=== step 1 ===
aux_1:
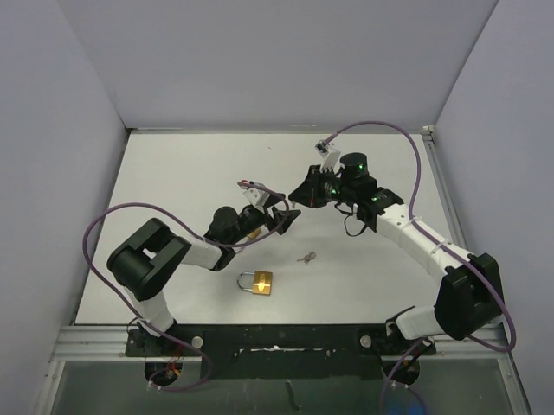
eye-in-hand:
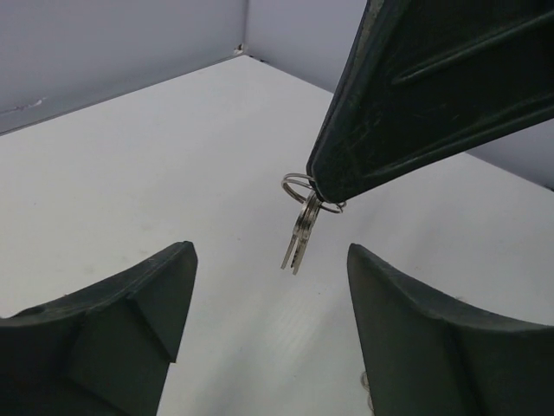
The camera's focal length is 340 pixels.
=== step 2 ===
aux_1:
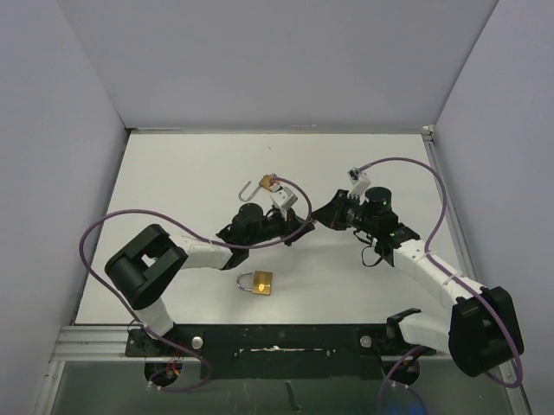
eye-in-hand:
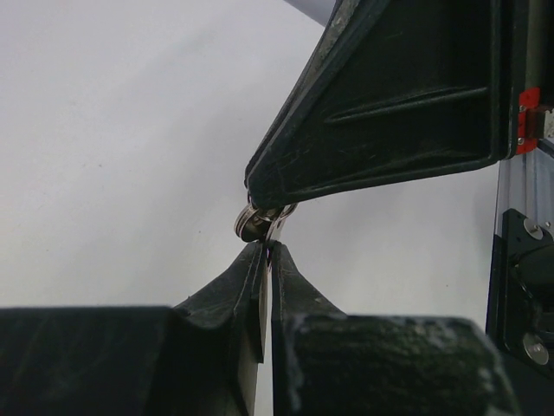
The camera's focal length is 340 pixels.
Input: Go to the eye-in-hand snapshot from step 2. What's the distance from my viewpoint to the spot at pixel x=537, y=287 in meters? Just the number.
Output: 0.35
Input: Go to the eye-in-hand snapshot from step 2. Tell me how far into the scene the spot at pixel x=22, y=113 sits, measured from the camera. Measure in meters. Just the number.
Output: 0.27
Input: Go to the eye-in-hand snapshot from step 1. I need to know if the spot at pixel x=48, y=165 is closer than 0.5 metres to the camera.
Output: yes
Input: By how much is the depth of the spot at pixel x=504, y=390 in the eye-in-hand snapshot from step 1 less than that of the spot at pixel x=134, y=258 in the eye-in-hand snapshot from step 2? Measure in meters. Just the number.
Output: 0.20
